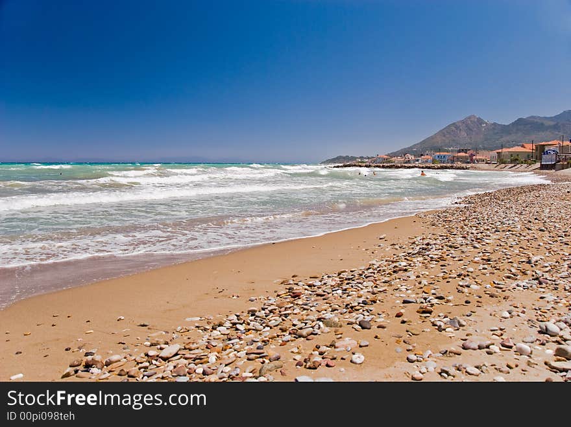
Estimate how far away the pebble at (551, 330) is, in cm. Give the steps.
Opposite edges: (539, 325), (560, 332)
Real size ~ 21.1 cm
Size in pixels = sqrt((560 - 539)**2 + (332 - 325)**2) = 22 px
Focal length ~ 350 px
Depth = focal length * real size / size in pixels = 350 * 21.1 / 22 = 335.7 cm
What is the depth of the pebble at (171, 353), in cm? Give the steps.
Opposite edges: (160, 358), (179, 344)
Real size ~ 23.1 cm
Size in pixels = sqrt((179 - 160)**2 + (358 - 344)**2) = 24 px
Depth = focal length * real size / size in pixels = 350 * 23.1 / 24 = 336.9 cm
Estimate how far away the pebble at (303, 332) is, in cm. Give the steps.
Opposite edges: (296, 334), (313, 330)
Real size ~ 17.9 cm
Size in pixels = sqrt((313 - 296)**2 + (334 - 330)**2) = 17 px
Depth = focal length * real size / size in pixels = 350 * 17.9 / 17 = 368.5 cm
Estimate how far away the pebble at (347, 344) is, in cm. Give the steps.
Opposite edges: (336, 342), (356, 345)
Real size ~ 19.7 cm
Size in pixels = sqrt((356 - 336)**2 + (345 - 342)**2) = 20 px
Depth = focal length * real size / size in pixels = 350 * 19.7 / 20 = 344.8 cm
